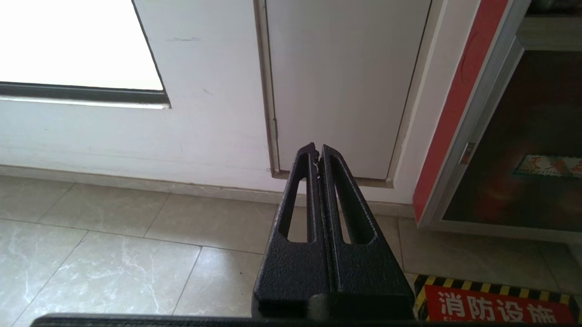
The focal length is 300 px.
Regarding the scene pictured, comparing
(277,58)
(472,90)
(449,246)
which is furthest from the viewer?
(449,246)

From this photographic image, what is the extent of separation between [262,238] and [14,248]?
120.6 cm

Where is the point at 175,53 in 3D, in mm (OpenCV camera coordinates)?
(-430, -412, 1064)

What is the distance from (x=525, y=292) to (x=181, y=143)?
1.56 m

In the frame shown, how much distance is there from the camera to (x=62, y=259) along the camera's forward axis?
1362 mm

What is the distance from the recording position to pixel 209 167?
1.46 m

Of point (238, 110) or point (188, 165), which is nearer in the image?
point (238, 110)

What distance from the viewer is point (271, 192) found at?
1.51 metres

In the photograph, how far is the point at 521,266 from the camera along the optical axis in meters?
1.23

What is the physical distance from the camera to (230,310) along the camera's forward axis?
1.16 meters

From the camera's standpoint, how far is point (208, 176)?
150.1 centimetres

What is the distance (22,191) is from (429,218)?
2.17 meters

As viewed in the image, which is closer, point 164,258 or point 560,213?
point 560,213

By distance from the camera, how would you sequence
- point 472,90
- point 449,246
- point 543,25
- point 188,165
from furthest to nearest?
point 188,165 > point 449,246 > point 472,90 > point 543,25

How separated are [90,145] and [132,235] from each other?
51.4 cm

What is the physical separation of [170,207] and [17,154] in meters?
0.94

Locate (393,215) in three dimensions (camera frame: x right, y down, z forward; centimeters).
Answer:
(47.5, 23.0, 143.7)

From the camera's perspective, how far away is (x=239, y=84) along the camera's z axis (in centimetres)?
111.4

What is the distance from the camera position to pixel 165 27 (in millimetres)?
1004

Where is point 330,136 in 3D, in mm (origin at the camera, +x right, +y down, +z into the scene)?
(150, -130, 1259)

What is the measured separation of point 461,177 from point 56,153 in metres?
1.94

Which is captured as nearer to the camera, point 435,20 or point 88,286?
point 435,20

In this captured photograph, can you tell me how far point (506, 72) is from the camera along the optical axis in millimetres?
766
